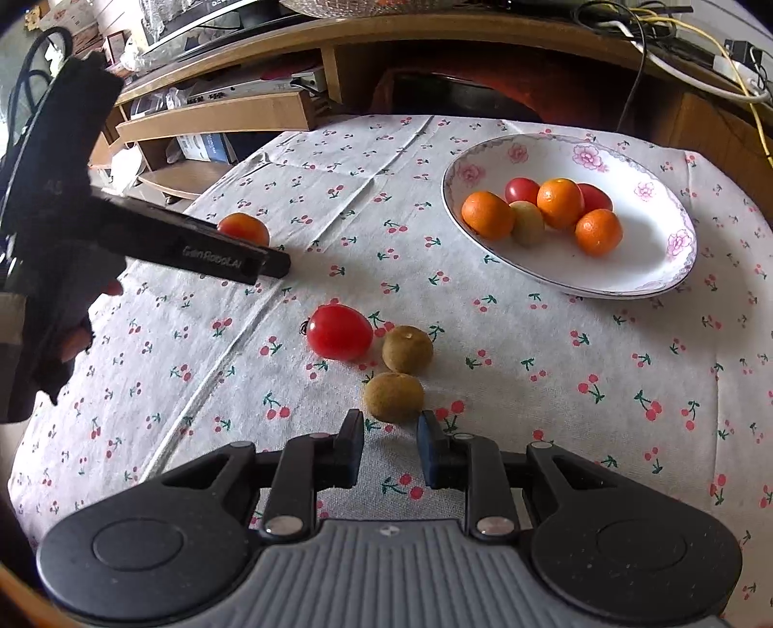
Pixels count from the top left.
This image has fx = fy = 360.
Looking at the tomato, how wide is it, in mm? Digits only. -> 35
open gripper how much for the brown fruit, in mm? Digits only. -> 27
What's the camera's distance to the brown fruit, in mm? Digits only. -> 145
